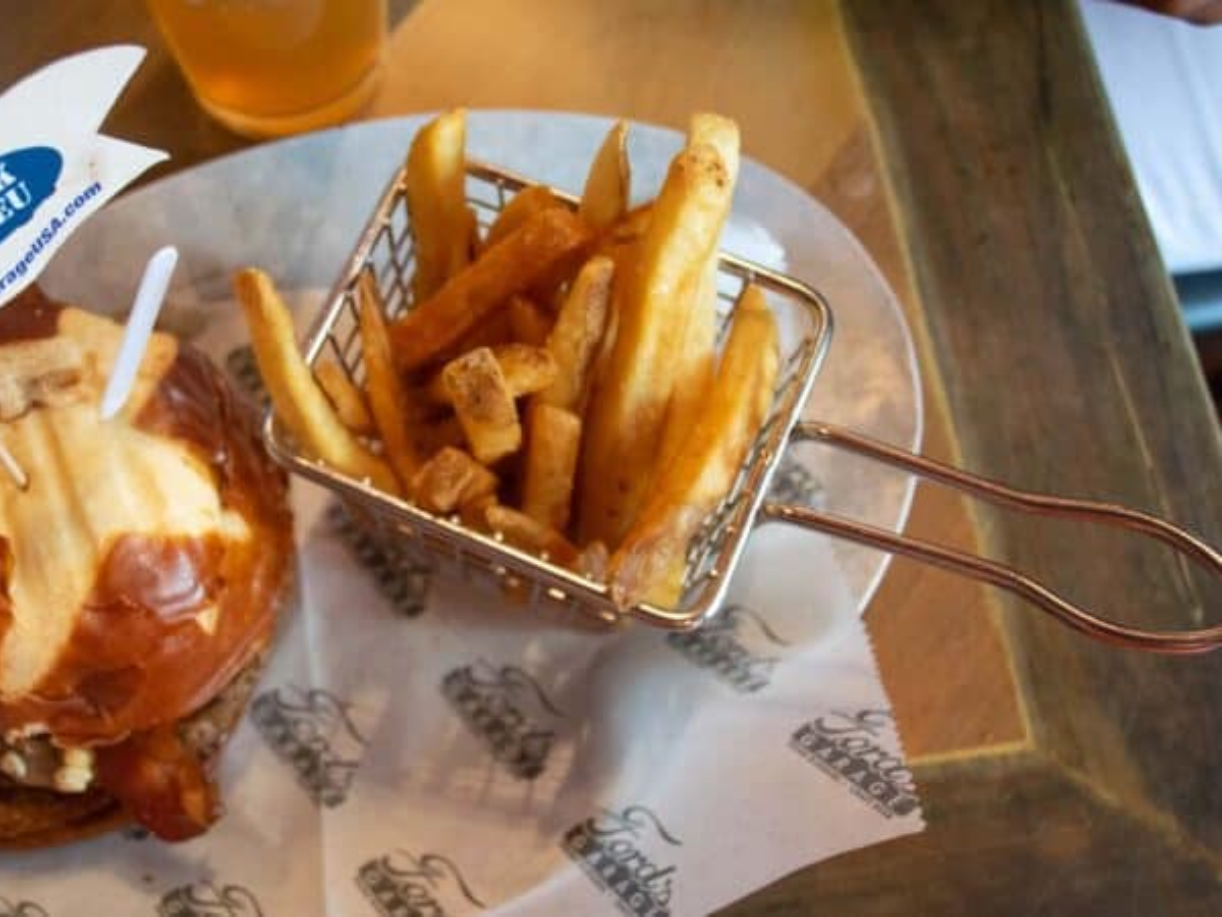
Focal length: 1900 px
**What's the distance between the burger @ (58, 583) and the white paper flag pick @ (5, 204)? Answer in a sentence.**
Between the burger @ (58, 583) and the white paper flag pick @ (5, 204), the distance is 9 cm.

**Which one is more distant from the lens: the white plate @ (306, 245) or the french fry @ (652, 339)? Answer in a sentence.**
Comparing the french fry @ (652, 339) and the white plate @ (306, 245), the more distant object is the white plate.

